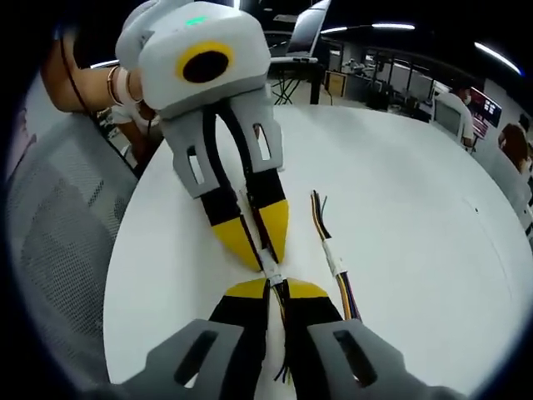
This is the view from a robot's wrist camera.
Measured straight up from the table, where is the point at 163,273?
Its height is 0 mm.
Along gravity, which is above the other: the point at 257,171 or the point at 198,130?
The point at 198,130 is higher.
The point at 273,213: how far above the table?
Its height is 43 mm.
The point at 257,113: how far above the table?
It's 98 mm up.
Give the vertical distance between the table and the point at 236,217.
It's 45 mm up.
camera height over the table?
It's 135 mm up.
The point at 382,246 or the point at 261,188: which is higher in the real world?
It's the point at 261,188.
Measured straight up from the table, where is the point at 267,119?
Its height is 94 mm.
